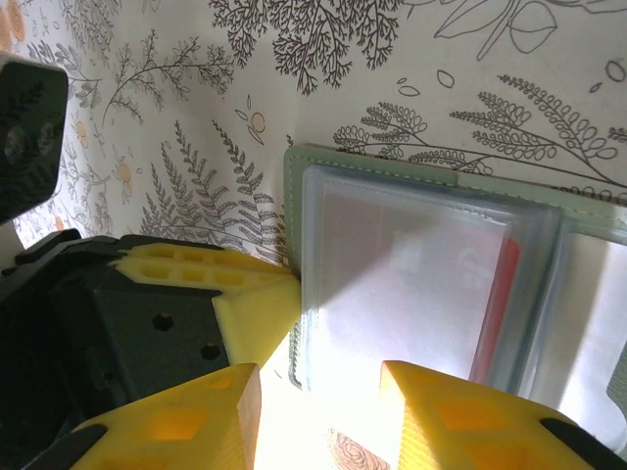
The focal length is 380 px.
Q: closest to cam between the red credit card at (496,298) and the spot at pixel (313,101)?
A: red credit card at (496,298)
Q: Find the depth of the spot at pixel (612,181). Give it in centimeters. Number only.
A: 8.0
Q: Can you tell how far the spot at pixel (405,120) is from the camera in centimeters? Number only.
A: 10.6
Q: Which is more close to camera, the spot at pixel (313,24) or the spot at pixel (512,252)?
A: spot at pixel (512,252)
